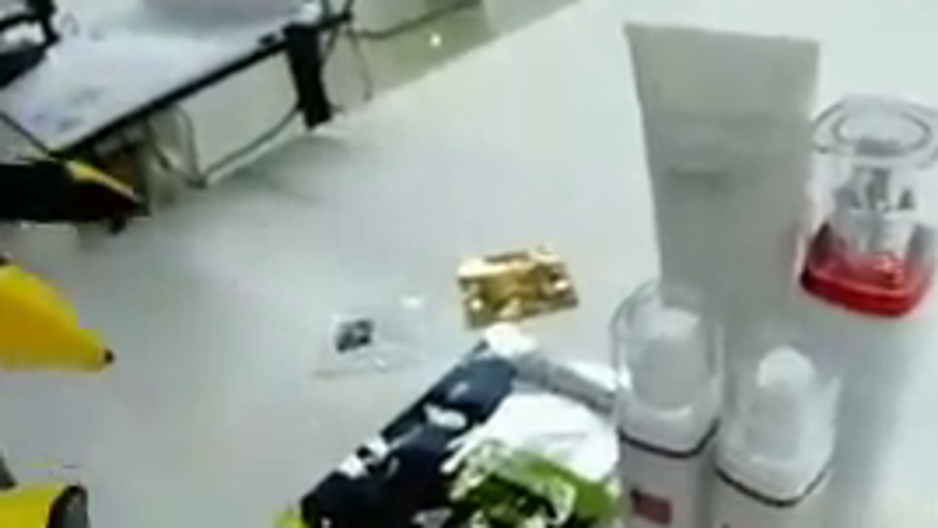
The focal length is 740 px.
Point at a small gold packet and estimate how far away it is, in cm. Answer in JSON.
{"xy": [512, 284], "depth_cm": 43.9}
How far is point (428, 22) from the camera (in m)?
3.849
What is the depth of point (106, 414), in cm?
36.9
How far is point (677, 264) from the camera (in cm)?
24.1
